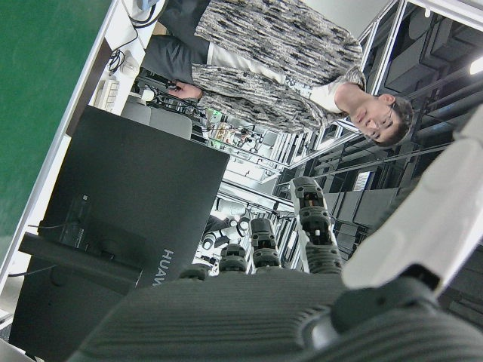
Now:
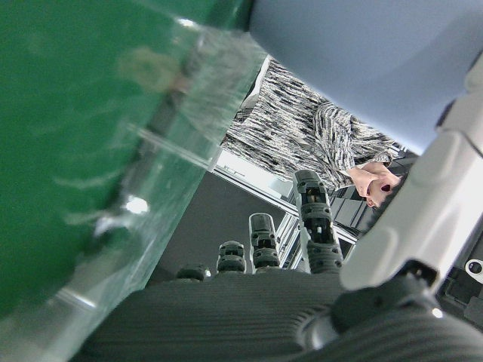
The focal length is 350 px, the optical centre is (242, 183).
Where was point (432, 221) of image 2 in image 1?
moved
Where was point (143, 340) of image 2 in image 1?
on the gripper
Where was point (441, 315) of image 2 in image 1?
on the gripper
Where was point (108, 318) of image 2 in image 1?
on the gripper
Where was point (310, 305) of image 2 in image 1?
on the gripper
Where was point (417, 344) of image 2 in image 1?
on the gripper
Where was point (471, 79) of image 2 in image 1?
out of view
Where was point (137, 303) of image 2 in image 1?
on the gripper
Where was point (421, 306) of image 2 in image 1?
on the gripper
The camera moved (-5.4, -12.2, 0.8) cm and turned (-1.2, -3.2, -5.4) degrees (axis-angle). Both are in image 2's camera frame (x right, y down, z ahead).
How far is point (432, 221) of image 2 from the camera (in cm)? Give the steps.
Match in image 1: it moved, so can't triangulate
Depth by eye ≈ 7.1 cm
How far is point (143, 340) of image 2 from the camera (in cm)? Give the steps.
Match in image 1: it moves with the camera, so can't triangulate
Depth by eye ≈ 7.8 cm
